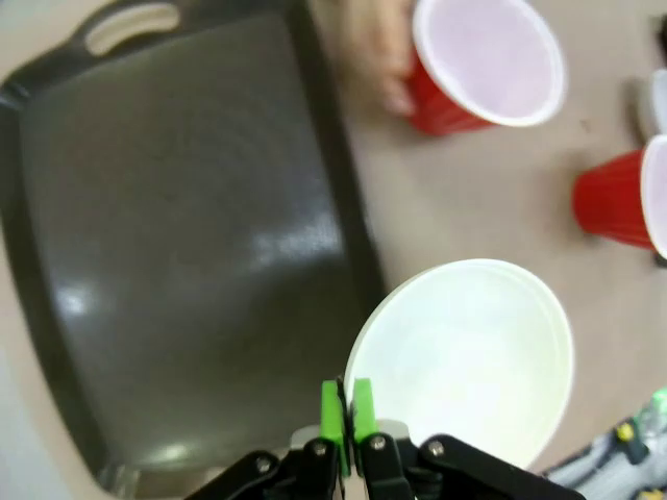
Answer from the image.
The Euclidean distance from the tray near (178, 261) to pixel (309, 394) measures 0.142m.
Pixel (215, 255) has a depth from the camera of 0.260m.
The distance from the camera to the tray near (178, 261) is 0.253m.
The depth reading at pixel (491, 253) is 0.281m.
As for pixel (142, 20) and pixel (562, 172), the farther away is pixel (562, 172).
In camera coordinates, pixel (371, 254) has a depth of 0.278m.
